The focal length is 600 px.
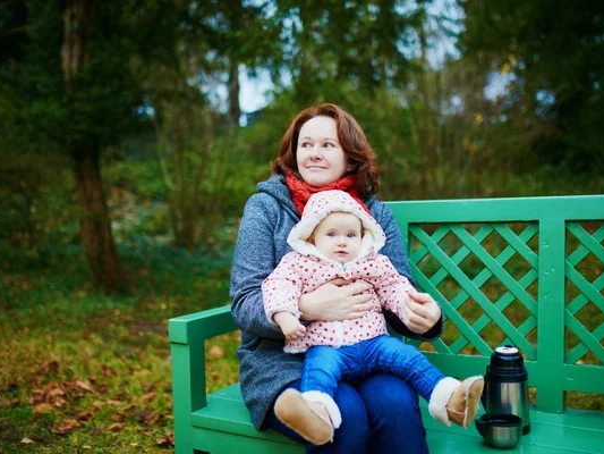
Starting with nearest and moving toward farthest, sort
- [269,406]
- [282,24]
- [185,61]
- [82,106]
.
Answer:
1. [269,406]
2. [282,24]
3. [82,106]
4. [185,61]

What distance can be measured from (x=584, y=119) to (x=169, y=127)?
5657 mm

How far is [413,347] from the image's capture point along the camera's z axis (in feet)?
7.41

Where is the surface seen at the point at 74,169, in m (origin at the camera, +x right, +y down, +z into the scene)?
(-2.49, -0.63, 6.55)

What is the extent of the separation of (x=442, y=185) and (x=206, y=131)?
11.8 feet

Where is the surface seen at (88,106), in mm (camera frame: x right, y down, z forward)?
(-2116, -1199, 5951)

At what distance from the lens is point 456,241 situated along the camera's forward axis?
28.1ft

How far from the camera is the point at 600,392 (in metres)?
2.42

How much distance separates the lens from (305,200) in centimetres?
261

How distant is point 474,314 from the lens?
6160 mm

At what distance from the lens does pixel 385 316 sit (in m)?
2.57

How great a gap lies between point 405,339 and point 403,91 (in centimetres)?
620

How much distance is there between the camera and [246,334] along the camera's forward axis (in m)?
2.50

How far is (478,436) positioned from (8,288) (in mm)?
5824

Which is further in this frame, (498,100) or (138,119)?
(498,100)

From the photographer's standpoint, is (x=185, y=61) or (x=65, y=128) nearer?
(x=65, y=128)

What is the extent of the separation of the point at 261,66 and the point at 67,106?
2036 millimetres

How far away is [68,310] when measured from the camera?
19.8ft

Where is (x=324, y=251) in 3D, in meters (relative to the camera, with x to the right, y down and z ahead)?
(0.09, 0.09, 2.33)

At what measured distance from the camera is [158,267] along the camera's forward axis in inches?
322

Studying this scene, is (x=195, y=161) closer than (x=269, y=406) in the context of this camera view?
No

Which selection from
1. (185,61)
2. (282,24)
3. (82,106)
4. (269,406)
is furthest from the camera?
(185,61)

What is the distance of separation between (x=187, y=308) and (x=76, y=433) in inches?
124
